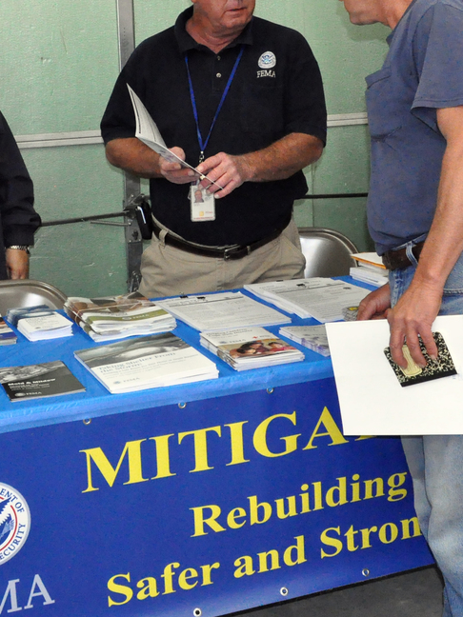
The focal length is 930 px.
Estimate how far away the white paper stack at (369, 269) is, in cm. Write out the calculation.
Edge pixels: (349, 271), (389, 271)
Real span ≈ 11.8 cm
Span in the image = 389 - 349 = 40 px
Depth = focal length * real span / span in the image = 930 * 11.8 / 40 = 274.4 cm
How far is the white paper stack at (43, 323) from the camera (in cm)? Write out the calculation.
Edge pixels: (13, 325), (70, 320)
Real span ≈ 14.2 cm
Span in the image = sqrt((70 - 13)^2 + (325 - 320)^2) = 57 px
Depth = focal length * real span / span in the image = 930 * 14.2 / 57 = 231.7 cm
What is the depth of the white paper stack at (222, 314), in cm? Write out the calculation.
Edge pixels: (154, 302), (290, 321)
Real span ≈ 36.5 cm
Span in the image = sqrt((290 - 154)^2 + (321 - 302)^2) = 137 px
Depth = focal length * real span / span in the image = 930 * 36.5 / 137 = 247.8 cm
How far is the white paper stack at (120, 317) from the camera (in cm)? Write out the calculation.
Edge pixels: (73, 320), (172, 316)
Real span ≈ 24.9 cm
Span in the image = sqrt((172 - 73)^2 + (320 - 316)^2) = 99 px
Depth = focal length * real span / span in the image = 930 * 24.9 / 99 = 233.9 cm
